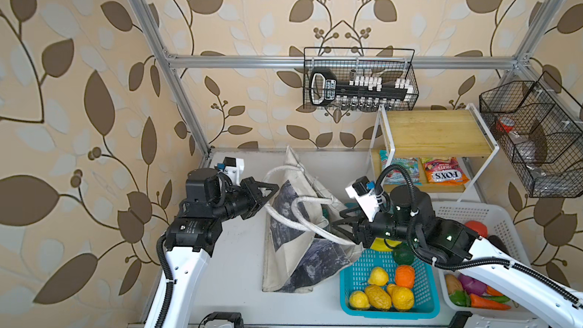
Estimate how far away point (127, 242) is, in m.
0.78
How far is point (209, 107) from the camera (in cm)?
109.7
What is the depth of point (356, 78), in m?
0.83
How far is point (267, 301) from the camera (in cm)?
83.2
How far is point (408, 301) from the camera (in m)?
0.78
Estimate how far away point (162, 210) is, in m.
0.96
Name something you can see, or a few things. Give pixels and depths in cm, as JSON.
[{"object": "yellow bumpy lemon", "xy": [377, 297], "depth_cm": 79.2}, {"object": "plastic bottle red cap", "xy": [523, 145], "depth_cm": 71.5}, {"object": "yellow round lemon", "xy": [403, 298], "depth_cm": 77.5}, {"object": "green pepper", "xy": [460, 297], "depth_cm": 78.6}, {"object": "orange Fox's candy bag", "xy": [440, 171], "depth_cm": 90.6}, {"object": "black tool in basket", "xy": [324, 89], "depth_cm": 85.4}]
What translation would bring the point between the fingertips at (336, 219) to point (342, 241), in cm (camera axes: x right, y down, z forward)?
1.6, 5.4, 0.7
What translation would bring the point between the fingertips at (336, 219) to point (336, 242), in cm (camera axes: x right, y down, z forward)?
0.2, 5.7, 0.7
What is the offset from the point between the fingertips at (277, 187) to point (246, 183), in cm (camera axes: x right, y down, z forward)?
-5.3, -1.3, -9.3
